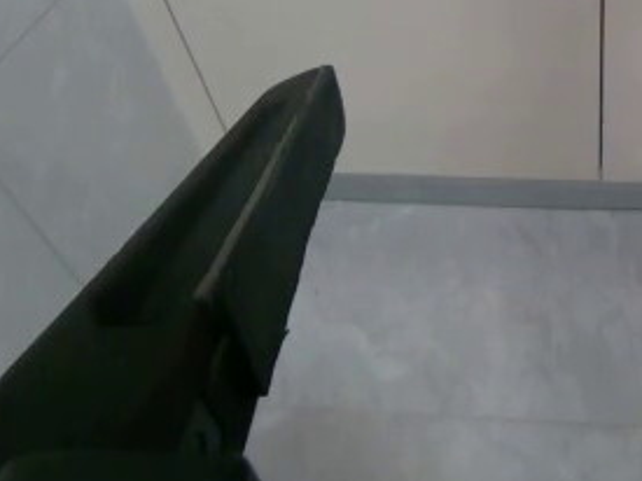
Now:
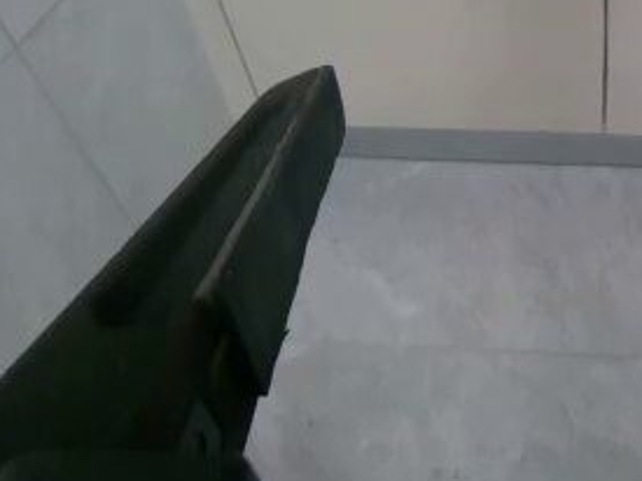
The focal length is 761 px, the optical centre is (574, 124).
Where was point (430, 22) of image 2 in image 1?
[413, 67]
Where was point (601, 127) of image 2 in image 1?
[597, 173]
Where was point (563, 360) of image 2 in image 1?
[557, 430]
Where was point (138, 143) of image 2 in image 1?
[96, 204]
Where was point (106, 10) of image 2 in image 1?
[56, 64]
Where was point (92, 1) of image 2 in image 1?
[39, 56]
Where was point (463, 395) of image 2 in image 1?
[449, 470]
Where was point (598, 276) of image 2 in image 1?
[595, 334]
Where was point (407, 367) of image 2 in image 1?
[389, 438]
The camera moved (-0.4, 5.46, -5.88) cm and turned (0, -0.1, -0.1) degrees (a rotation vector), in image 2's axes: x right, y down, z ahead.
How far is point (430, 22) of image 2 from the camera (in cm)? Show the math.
In image 1: (413, 67)
Lens distortion: small
Corrected for the turn = (413, 67) rotated by (0, 0.1, 0.1) degrees = (414, 67)
Disparity in y = 67 − 22 = 45 px
Pixels from centre = 67 − 124 = -57 px
Depth = (focal length × move down − pixels from centre × move ahead) / disparity = (761 × 5.46 − (-57) × (-5.88)) / 45 = (4155.06 − 335.16) / 45 = 3819.9 / 45 = 84.9 cm
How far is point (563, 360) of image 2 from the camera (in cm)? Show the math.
In image 1: (557, 430)
Lens distortion: small
Corrected for the turn = (557, 430) rotated by (0, 0.1, 0.1) degrees = (558, 430)
Disparity in y = 430 − 360 = 70 px
Pixels from centre = 430 − 124 = 306 px
Depth = (focal length × move down − pixels from centre × move ahead) / disparity = (761 × 5.46 − 306 × (-5.88)) / 70 = (4155.06 − (-1799.28)) / 70 = 5954.34 / 70 = 85.1 cm
